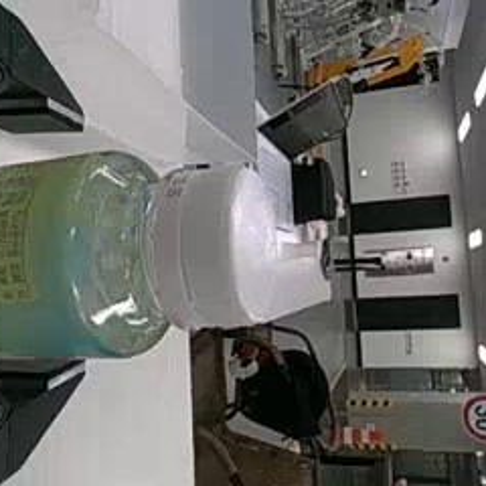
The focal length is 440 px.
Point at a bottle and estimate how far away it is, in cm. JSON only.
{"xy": [43, 252], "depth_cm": 9.3}
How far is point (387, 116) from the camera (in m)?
6.822
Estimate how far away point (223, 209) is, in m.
0.097
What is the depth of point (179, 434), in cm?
42.3
